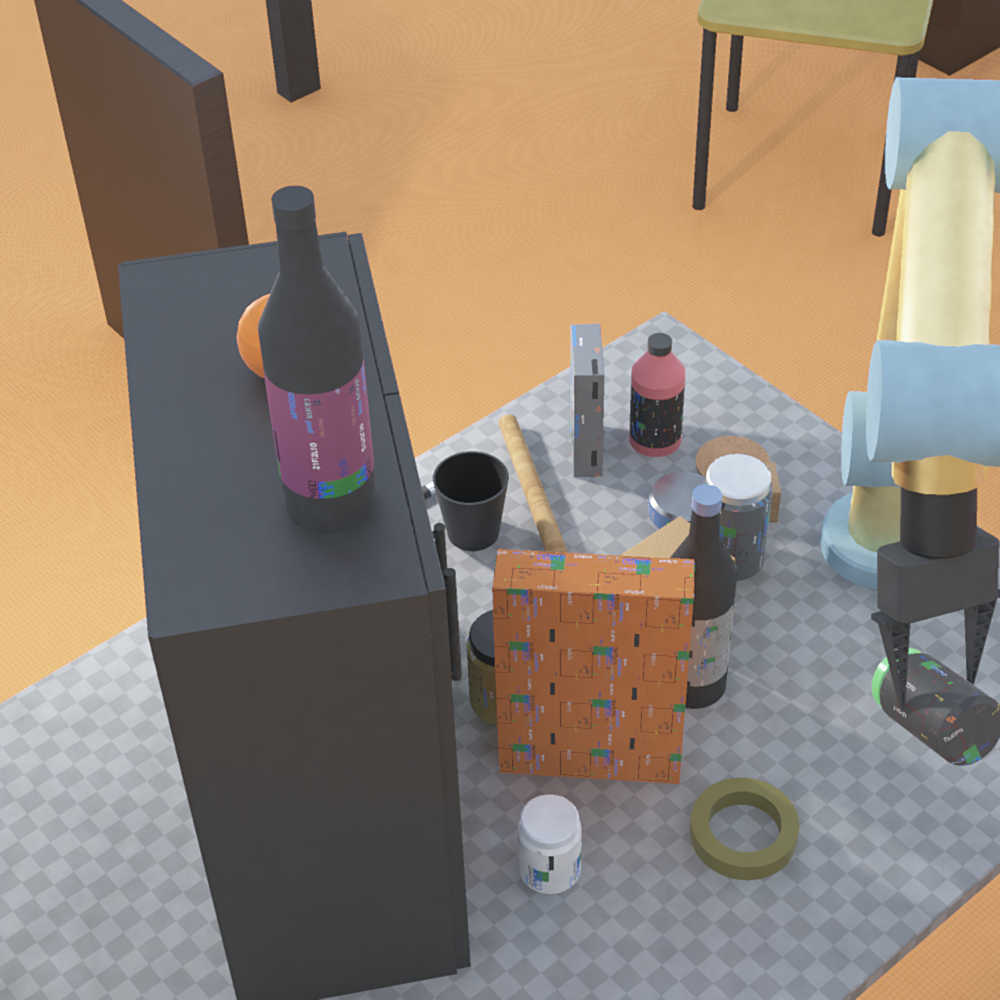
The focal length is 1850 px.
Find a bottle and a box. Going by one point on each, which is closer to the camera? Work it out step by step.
Bottle: pixel (315, 380), depth ≈ 136.8 cm
Box: pixel (587, 400), depth ≈ 223.2 cm
Compare the depths: 136.8 < 223.2
Closer to the camera: bottle
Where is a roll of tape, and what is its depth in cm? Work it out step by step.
Position in the image: (737, 859)
Edge pixels: (690, 828), (798, 828)
Apparent span = 798 - 690 = 108 px
Real span ≈ 11.2 cm
Depth = focal length * real span / apparent span = 1850 * 11.2 / 108 = 191.9 cm
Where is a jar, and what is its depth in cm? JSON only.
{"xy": [743, 509], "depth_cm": 210.5}
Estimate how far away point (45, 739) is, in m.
2.055
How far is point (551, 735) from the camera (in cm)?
195.1
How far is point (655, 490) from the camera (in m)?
2.256
